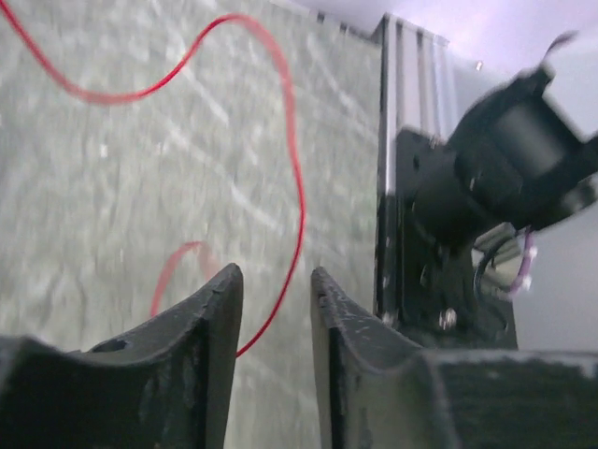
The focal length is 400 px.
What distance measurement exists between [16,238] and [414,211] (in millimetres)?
276

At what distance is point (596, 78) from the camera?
205mm

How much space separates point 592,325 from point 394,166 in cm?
23.4

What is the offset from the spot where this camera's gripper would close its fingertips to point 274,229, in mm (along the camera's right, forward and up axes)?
(-9, 145, 15)

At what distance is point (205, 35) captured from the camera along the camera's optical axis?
365 mm

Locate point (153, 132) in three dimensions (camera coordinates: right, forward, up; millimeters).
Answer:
(-107, 295, 68)

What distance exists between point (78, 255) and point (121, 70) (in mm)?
158

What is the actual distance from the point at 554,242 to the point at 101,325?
41.3 centimetres

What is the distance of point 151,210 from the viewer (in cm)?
26.5

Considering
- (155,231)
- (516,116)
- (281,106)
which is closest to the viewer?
(516,116)

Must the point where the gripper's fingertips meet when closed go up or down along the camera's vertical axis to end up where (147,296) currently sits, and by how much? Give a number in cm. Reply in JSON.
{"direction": "down", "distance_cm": 2.5}

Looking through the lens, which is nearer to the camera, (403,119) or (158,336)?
(158,336)

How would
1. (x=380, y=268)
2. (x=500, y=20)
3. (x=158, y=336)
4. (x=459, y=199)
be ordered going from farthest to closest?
1. (x=500, y=20)
2. (x=380, y=268)
3. (x=459, y=199)
4. (x=158, y=336)

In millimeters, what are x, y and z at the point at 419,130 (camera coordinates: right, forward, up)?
(121, 410, 95)

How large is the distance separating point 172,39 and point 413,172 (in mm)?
241

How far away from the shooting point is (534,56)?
20.45 inches

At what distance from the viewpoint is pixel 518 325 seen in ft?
1.094

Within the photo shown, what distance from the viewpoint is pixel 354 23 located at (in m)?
0.502

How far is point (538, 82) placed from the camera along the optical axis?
8.76 inches

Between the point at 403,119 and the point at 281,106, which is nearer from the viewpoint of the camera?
the point at 281,106

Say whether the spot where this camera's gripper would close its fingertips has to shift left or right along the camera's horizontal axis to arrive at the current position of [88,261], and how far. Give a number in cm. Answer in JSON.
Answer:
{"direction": "left", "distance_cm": 11.6}

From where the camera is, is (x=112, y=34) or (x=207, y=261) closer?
(x=207, y=261)

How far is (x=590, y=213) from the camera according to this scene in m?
0.457

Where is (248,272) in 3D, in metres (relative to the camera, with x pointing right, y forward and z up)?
(-0.034, 0.270, -0.032)

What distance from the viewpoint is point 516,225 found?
0.256 metres

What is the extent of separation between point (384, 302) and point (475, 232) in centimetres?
8.4

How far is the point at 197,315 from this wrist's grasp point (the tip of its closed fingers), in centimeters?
5.6
